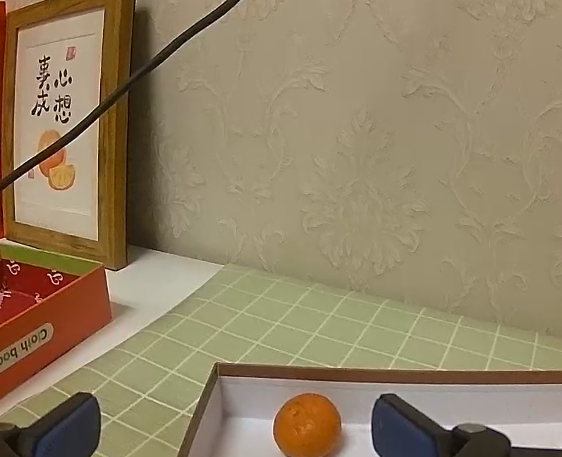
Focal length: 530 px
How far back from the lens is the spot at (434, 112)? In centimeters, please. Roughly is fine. 47
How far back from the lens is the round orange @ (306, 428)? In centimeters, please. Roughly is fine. 30
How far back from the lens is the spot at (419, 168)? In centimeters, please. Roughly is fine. 50
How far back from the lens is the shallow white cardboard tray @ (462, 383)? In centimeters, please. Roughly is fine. 33
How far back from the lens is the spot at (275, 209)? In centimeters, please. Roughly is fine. 59
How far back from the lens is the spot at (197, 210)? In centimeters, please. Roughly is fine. 64
